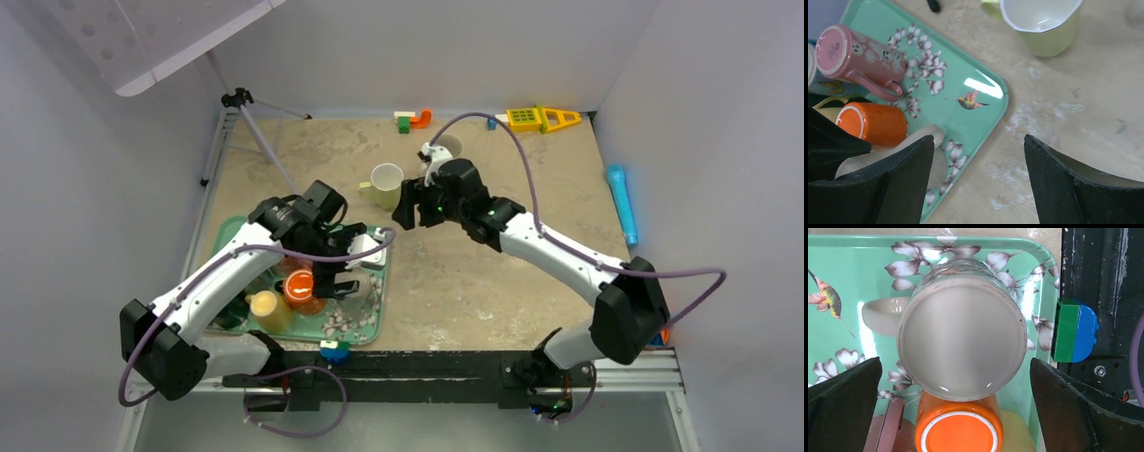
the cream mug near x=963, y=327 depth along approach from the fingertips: 0.01m
